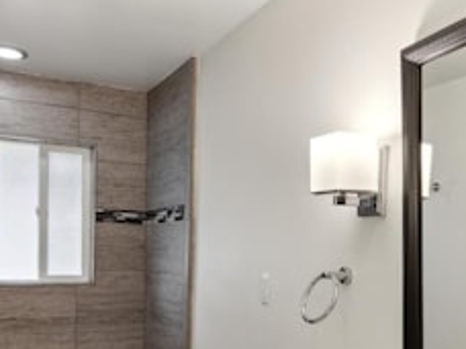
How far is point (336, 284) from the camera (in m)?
1.93
